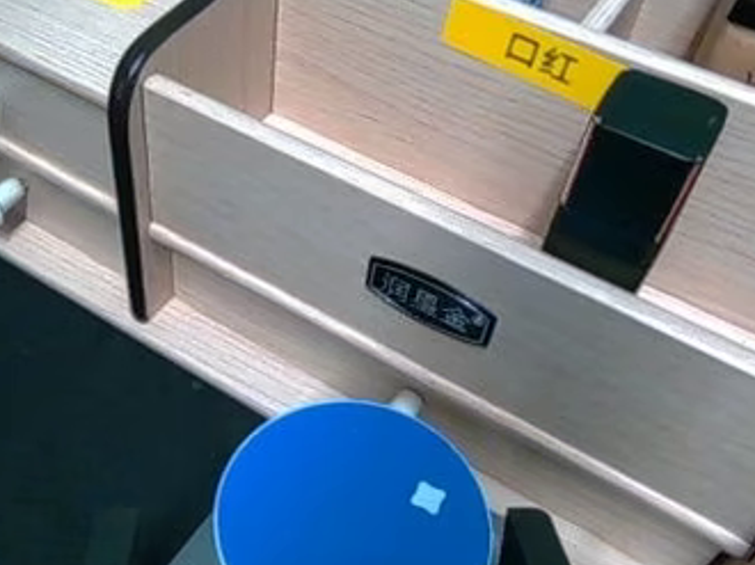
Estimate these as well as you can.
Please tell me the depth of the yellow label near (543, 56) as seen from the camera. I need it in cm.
That's 20.6 centimeters.
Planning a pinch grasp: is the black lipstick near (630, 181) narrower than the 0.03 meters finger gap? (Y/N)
Y
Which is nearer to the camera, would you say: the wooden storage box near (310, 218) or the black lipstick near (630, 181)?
The black lipstick is in front.
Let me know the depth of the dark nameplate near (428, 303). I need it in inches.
Roughly 7.6 inches.
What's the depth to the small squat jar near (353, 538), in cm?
I'd say 16.9 centimeters.
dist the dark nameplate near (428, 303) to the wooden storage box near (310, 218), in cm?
Estimated: 3.2 centimeters.
